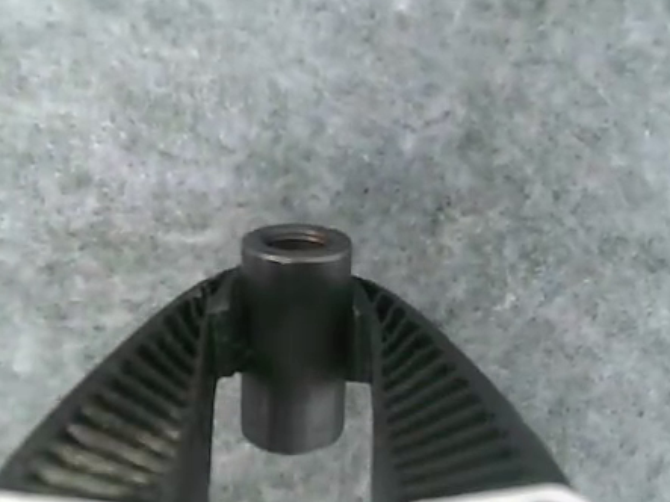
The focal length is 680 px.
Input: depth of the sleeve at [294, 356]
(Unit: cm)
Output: 11.5 cm from the camera.
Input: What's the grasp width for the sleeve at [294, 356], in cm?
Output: About 1.9 cm.
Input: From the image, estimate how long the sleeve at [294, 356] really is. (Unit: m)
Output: close to 0.040 m
